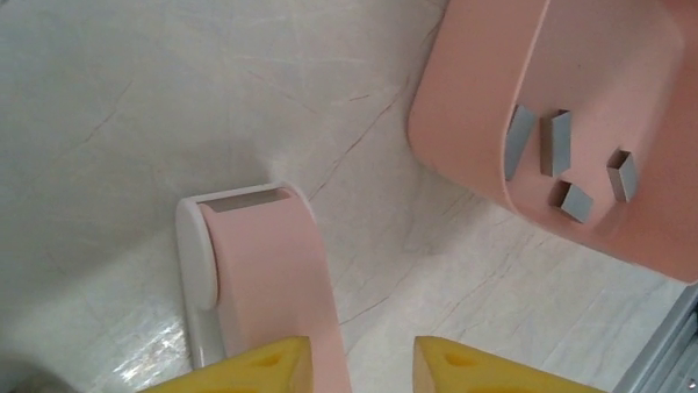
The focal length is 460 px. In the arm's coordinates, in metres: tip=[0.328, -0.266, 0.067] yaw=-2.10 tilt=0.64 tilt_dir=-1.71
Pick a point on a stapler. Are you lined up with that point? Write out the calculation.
Stapler: at (267, 279)
Spot straight below the gripper: (337, 338)
Gap right in the picture ≈ -0.014 m
Gap up in the picture ≈ 0.016 m
Picture right, in the arm's axes = (cos(yaw), sin(yaw)) = (cos(-2.10), sin(-2.10)) = (-0.505, -0.863)
Picture up, in the arm's axes = (-sin(yaw), cos(yaw)) = (0.863, -0.505)
Move = gap right × picture right + gap up × picture up = -0.014 × (-0.505, -0.863) + 0.016 × (0.863, -0.505) = (0.021, 0.004) m
Target = tip + move = (0.328, -0.266) + (0.021, 0.004) = (0.349, -0.262) m
Length of the move = √(0.021² + 0.004²) = 0.021 m
Lined up (within 0.02 m)? 0.021 ≥ 0.02, so no
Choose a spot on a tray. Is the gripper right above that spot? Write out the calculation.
Tray: at (482, 58)
Spot straight below the gripper: (337, 338)
Gap right in the picture ≈ 0.050 m
Gap up in the picture ≈ 0.061 m
Picture right, in the arm's axes = (cos(yaw), sin(yaw)) = (cos(-2.10), sin(-2.10)) = (-0.505, -0.863)
Picture up, in the arm's axes = (-sin(yaw), cos(yaw)) = (0.863, -0.505)
Move = gap right × picture right + gap up × picture up = 0.050 × (-0.505, -0.863) + 0.061 × (0.863, -0.505) = (0.027, -0.074) m
Target = tip + move = (0.328, -0.266) + (0.027, -0.074) = (0.355, -0.340) m
Length of the move = √(0.027² + (-0.074)²) = 0.079 m
Lined up (within 0.02 m)? 0.079 ≥ 0.02, so no
